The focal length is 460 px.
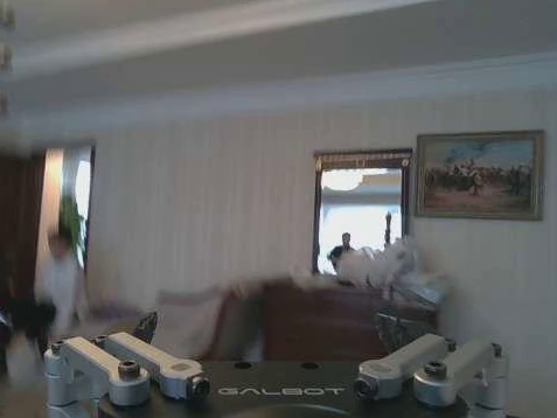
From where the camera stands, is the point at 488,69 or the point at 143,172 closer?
the point at 488,69

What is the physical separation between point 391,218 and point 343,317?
855mm

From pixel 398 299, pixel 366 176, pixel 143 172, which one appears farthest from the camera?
pixel 143 172

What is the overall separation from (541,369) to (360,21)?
248.5cm

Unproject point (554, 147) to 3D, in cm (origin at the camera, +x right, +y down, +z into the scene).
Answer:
(181.5, -40.4, 315.2)

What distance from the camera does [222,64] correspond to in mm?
3475

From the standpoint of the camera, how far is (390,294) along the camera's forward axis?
2940mm

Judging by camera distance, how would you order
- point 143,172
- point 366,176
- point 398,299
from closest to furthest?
point 398,299 < point 366,176 < point 143,172

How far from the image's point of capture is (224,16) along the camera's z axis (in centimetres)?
294.8

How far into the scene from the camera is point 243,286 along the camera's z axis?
3084mm

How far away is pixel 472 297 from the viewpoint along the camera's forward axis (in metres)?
3.228

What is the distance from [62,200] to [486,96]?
4.058m

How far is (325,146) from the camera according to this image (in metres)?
3.713

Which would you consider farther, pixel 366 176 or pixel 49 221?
pixel 49 221

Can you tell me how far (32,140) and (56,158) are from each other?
451 mm

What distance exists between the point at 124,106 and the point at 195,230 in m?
1.468

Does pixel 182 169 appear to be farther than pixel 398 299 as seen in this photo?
Yes

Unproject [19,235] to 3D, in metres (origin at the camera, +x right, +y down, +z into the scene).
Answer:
(-2.755, 0.280, 4.645)

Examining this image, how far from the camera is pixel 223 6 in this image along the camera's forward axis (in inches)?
113.12

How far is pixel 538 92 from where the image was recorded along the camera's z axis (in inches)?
126.75

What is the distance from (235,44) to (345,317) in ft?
6.485

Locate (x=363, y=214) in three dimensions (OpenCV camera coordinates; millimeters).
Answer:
(639, 42, 3519)

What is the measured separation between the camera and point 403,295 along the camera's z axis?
9.515 feet
